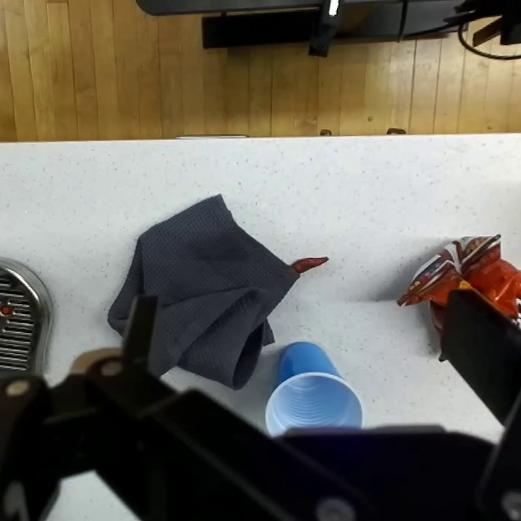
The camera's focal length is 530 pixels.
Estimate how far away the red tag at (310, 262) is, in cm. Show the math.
True size ~ 3.9 cm
Opposite edges: (292, 268), (327, 257)
Size in the image = sqrt((327 - 292)**2 + (268 - 257)**2) = 37 px
Depth = focal length * true size / size in the image = 530 * 3.9 / 37 = 55.9 cm
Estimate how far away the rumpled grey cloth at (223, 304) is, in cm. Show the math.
True size ~ 18.3 cm
Opposite edges: (135, 247), (273, 337)
Size in the image = sqrt((273 - 135)**2 + (337 - 247)**2) = 165 px
Depth = focal length * true size / size in the image = 530 * 18.3 / 165 = 58.8 cm
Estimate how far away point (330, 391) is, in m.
0.498
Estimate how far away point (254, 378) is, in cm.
61.9
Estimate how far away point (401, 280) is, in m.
0.573
